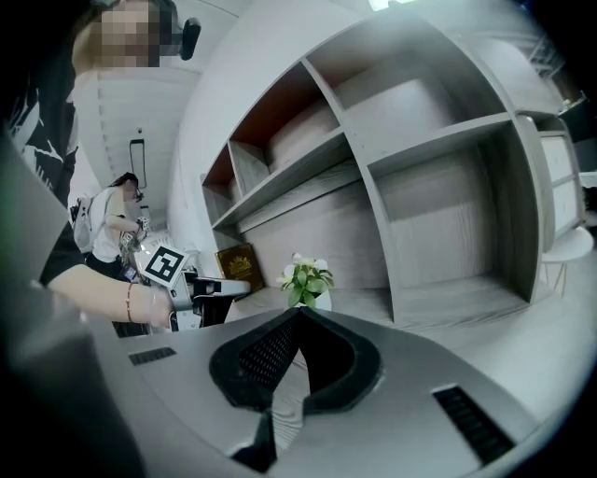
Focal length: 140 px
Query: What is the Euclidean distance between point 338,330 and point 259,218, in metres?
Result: 0.509 metres
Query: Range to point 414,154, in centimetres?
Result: 16.3 centimetres
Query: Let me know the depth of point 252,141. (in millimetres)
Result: 406 millimetres
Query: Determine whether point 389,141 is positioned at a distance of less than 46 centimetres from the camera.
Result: yes
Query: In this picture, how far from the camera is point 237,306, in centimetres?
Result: 49.0 centimetres
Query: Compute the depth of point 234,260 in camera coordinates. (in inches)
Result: 22.1 inches
